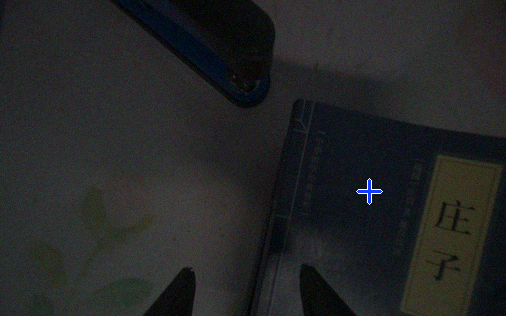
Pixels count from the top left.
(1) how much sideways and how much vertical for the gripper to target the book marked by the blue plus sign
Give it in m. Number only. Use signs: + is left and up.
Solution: (-0.075, 0.027)
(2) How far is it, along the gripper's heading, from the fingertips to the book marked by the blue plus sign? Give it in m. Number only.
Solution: 0.029
